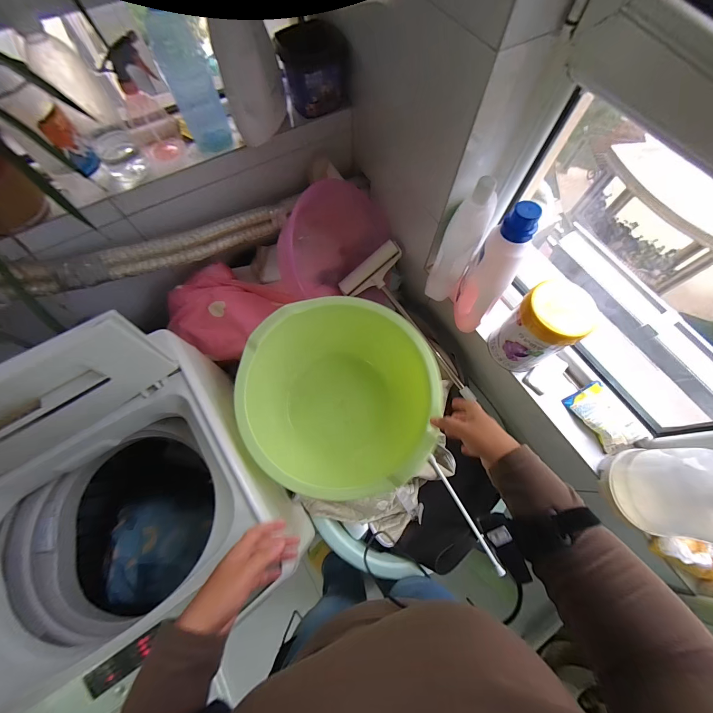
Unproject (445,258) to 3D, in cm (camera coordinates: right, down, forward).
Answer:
(18.9, -20.9, 65.2)

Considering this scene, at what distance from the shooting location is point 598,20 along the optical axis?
1.259 ft

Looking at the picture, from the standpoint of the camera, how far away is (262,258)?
0.909m

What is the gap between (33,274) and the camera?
57.5 cm

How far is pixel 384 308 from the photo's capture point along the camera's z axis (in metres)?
0.634

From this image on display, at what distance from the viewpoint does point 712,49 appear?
0.317 metres

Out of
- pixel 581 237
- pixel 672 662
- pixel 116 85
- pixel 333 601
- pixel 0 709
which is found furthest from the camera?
pixel 581 237

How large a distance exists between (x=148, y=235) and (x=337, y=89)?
0.547m

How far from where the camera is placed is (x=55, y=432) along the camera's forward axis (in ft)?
1.903

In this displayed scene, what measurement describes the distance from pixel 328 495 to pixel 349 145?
0.851 m

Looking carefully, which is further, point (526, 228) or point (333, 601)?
point (333, 601)

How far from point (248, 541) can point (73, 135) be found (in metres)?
0.756

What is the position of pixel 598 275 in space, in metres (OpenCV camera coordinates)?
(0.837, -0.282, 1.062)

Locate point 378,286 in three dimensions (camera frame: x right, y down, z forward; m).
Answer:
(0.062, -0.200, 0.872)

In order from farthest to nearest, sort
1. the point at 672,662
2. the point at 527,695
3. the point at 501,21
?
the point at 501,21
the point at 672,662
the point at 527,695

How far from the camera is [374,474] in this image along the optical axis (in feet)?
2.253

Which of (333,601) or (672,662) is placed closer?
(672,662)

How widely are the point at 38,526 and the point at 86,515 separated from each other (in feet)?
0.288

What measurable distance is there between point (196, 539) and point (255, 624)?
52.7 cm

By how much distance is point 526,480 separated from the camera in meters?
0.358

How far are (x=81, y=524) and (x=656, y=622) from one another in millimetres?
935

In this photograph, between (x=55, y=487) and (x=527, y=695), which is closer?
(x=527, y=695)

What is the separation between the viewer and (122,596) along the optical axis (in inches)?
24.93
